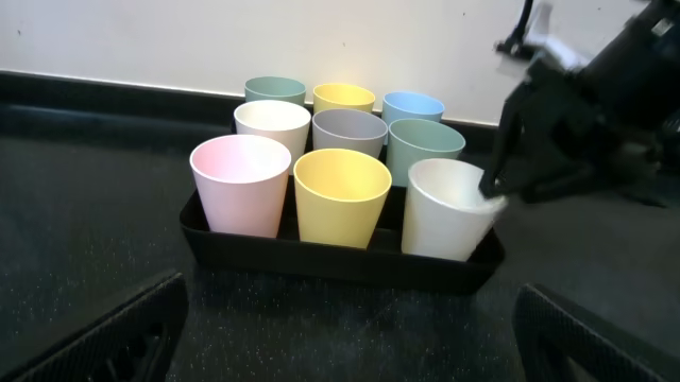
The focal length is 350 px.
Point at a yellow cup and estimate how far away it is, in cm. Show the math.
Location: (343, 178)
Edge pixels: (334, 244), (345, 150)
Size in the image = √((345 − 334)² + (244 − 150)²) = 95 px
Real size ≈ 8.3 cm
Distance = focal length × real size ÷ size in the image = 350 × 8.3 ÷ 95 = 30.6 cm
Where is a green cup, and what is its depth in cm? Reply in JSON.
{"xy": [423, 139], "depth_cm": 39.6}
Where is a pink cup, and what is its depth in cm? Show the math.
Location: (239, 162)
Edge pixels: (233, 232), (243, 135)
Size in the image = √((243 − 233)² + (232 − 135)²) = 98 px
Real size ≈ 8.3 cm
Distance = focal length × real size ÷ size in the image = 350 × 8.3 ÷ 98 = 29.6 cm
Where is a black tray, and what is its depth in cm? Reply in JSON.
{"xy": [378, 265], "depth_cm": 28.4}
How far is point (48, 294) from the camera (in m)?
0.25
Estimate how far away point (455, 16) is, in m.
0.43
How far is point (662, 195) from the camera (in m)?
0.51
